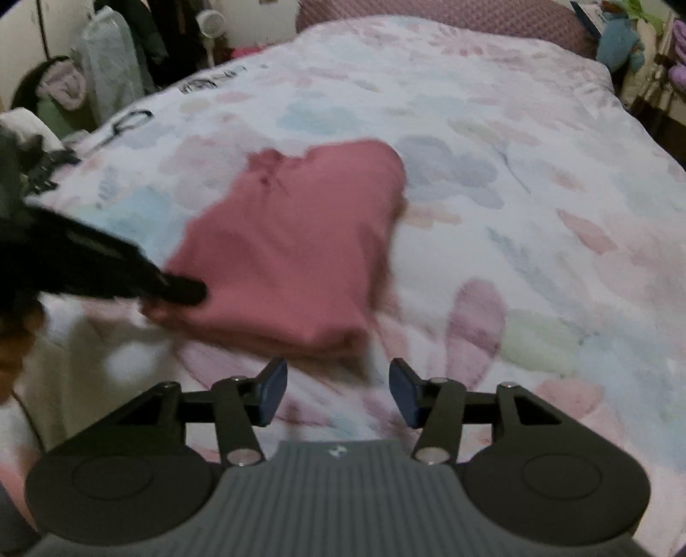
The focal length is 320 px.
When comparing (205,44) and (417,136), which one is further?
(205,44)

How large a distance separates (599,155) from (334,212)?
0.602 meters

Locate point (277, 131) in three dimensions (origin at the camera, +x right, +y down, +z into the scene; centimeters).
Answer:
(-10.1, -25.8, 47.4)

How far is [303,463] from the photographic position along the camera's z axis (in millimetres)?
55

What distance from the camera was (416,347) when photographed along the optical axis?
205mm

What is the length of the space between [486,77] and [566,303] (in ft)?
3.059

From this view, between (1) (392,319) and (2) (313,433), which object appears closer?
(2) (313,433)

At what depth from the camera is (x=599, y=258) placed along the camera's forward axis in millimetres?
278

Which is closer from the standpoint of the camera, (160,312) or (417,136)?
(160,312)

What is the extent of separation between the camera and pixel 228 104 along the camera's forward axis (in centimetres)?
59.9

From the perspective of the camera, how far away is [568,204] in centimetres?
33.9

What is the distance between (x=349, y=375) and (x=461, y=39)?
1.640 metres

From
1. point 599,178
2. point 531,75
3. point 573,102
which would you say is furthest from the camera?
point 531,75

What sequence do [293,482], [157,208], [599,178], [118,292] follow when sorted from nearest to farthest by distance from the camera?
[293,482] → [118,292] → [157,208] → [599,178]

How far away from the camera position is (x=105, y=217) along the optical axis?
1.111ft

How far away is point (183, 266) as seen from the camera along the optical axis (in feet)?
0.755

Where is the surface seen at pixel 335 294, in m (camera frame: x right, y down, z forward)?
(-0.003, 0.003, 0.191)

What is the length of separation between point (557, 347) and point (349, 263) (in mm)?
176

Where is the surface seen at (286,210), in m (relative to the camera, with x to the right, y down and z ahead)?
(-0.044, -0.066, 0.258)

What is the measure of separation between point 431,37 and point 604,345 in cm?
156.9

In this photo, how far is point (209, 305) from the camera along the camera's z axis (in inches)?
8.14

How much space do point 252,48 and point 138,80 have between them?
85.3 centimetres

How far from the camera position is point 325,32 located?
1.273m
